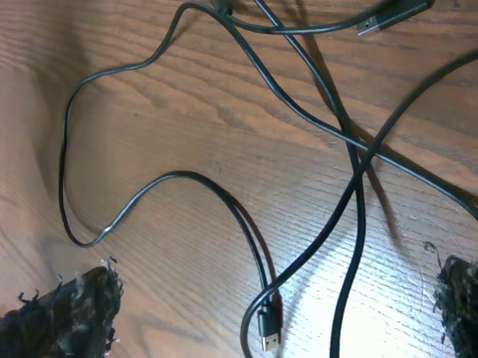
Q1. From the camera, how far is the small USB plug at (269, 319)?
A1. 23.0 centimetres

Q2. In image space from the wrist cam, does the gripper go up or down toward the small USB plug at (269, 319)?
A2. down

